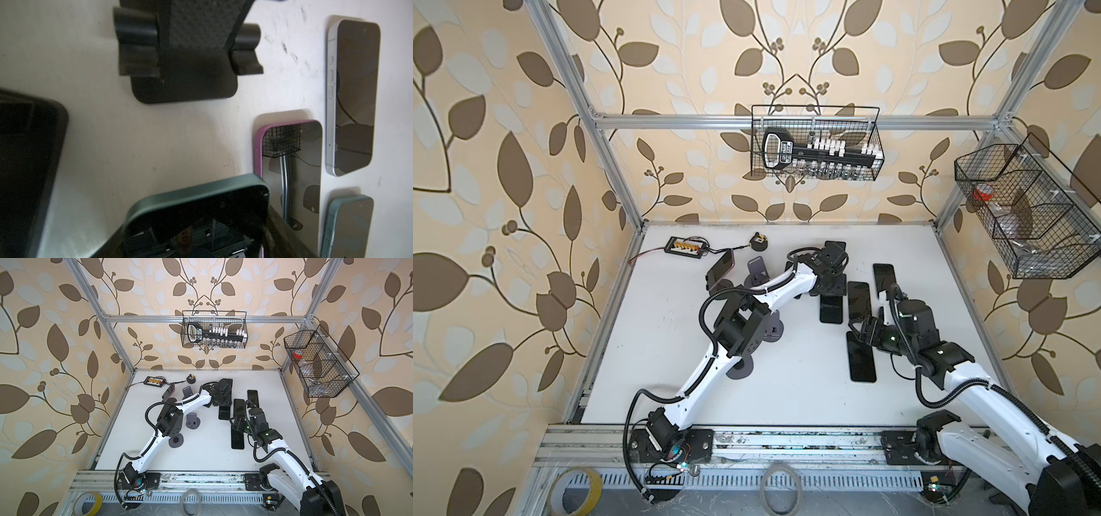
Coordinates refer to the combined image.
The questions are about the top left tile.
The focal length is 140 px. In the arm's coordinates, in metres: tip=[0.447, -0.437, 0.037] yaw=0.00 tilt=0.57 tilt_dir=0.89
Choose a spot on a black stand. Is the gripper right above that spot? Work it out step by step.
Black stand: pixel (185, 73)
Going straight down, the gripper lands at: (197, 200)
Offset right in the image ≈ -0.011 m
Offset up in the image ≈ 0.083 m
Image right, in the arm's axes = (cos(yaw), sin(yaw)) = (cos(0.00), sin(0.00)) = (1.000, 0.000)
Image up, in the arm's axes = (-sin(yaw), cos(yaw)) = (0.000, 1.000)
Move = offset right × image right + offset up × image up = -0.011 × (1.000, 0.000) + 0.083 × (0.000, 1.000) = (-0.011, 0.083) m
Goal = tip + move = (0.447, -0.437) + (-0.011, 0.083) = (0.436, -0.354) m
Length of the move = √((-0.011)² + 0.083²) = 0.084 m
Lined up (within 0.02 m)? 0.084 ≥ 0.02, so no
